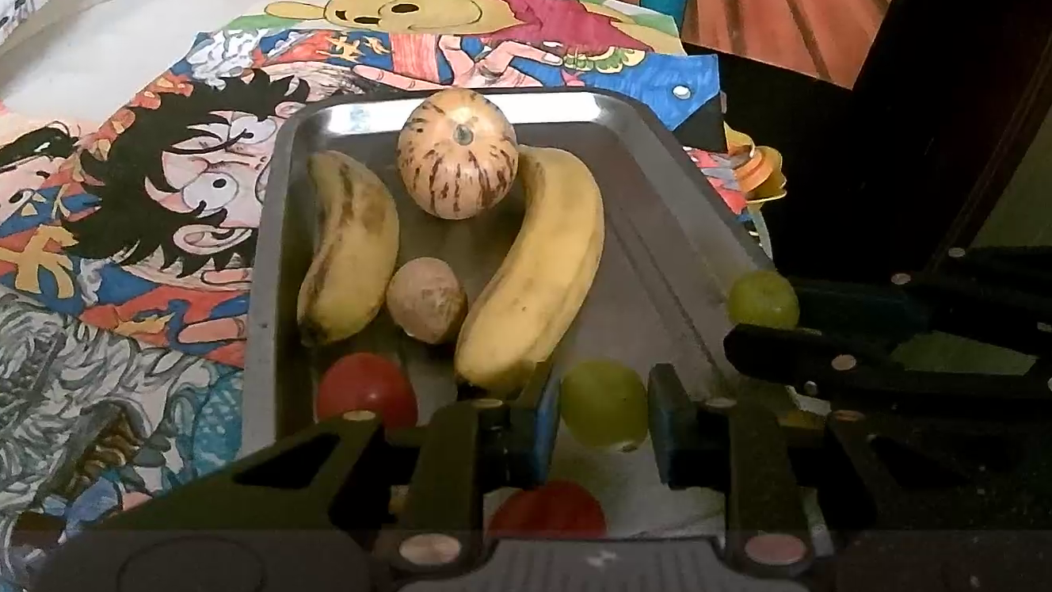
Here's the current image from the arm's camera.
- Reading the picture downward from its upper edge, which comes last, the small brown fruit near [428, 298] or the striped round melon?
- the small brown fruit
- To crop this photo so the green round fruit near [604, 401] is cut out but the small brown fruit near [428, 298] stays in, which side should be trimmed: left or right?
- right
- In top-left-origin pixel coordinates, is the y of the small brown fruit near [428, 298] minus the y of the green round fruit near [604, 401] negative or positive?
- negative
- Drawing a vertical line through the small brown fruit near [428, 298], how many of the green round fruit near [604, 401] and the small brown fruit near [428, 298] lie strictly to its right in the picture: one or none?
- one
